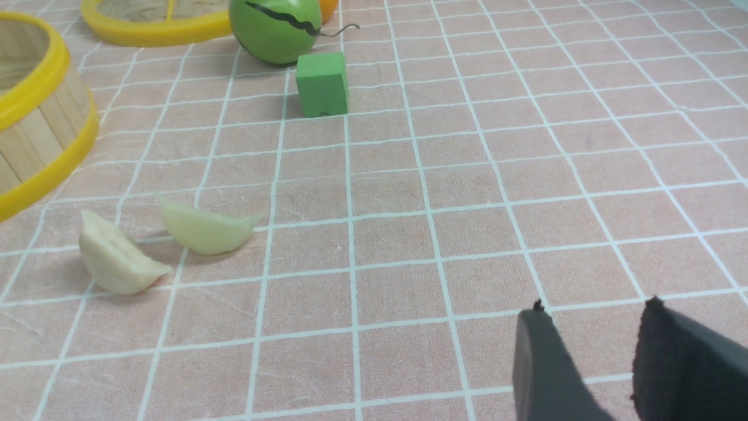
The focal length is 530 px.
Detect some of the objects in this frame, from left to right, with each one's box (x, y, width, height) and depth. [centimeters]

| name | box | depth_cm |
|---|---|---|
| yellow wooden basket | [0, 12, 99, 210] | 34.8 |
| garlic clove | [79, 210, 93, 85] | 28.1 |
| garlic clove | [157, 194, 111, 62] | 29.6 |
| green round fruit | [228, 0, 93, 65] | 43.2 |
| green cube | [296, 52, 52, 66] | 38.7 |

